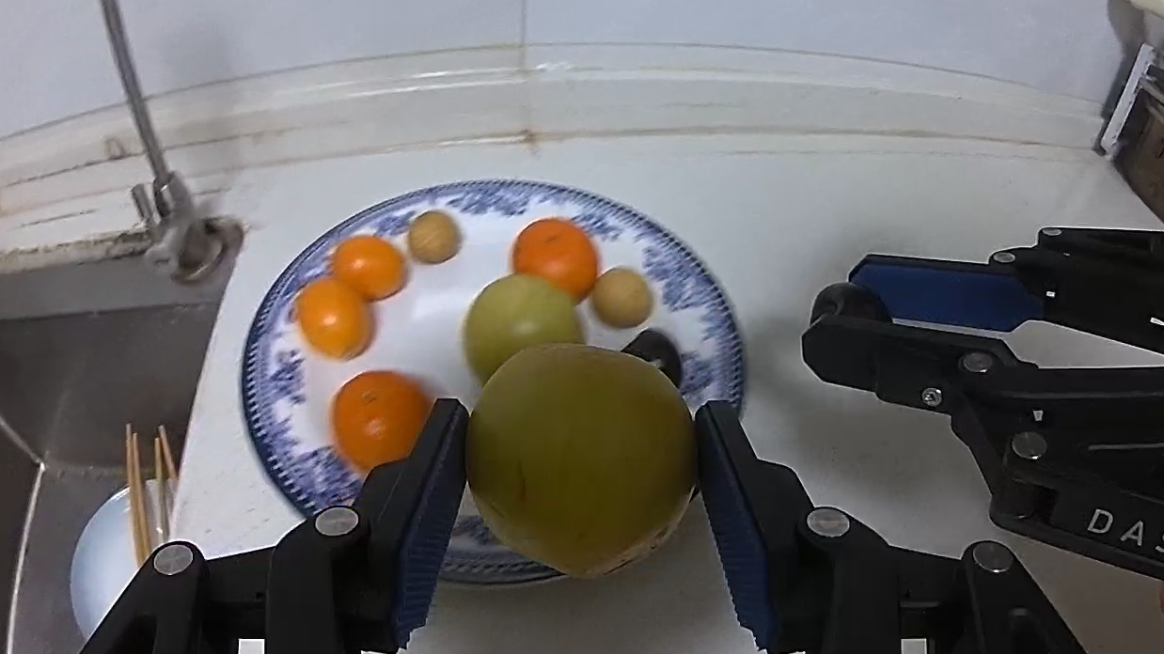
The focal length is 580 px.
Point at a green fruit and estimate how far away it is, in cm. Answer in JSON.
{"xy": [579, 440], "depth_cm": 10.3}
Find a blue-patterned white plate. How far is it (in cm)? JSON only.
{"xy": [292, 384], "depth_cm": 21.7}
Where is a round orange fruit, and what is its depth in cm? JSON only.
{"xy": [381, 410], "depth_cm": 18.7}
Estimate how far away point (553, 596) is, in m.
0.17
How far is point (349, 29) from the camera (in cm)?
32.0
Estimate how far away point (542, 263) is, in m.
0.25
